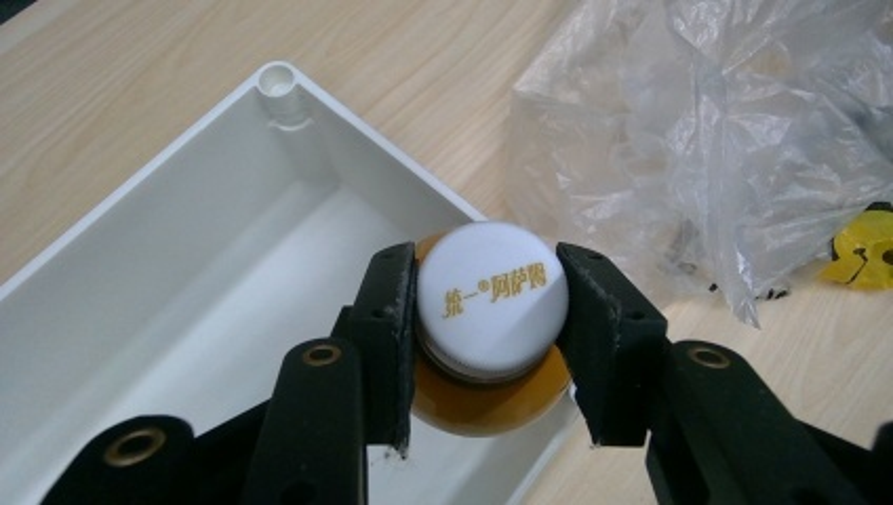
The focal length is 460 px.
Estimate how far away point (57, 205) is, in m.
0.268
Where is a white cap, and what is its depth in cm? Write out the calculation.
Position in the image: (491, 272)
Edge pixels: (492, 221), (492, 379)
Size in pixels = 379 - 221 = 158 px
Physical size ≈ 3.1 cm
Depth = focal length * physical size / size in pixels = 460 * 3.1 / 158 = 9.0 cm
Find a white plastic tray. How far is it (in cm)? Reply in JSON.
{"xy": [203, 274], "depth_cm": 25.3}
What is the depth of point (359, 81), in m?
0.297
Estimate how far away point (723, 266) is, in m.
0.199
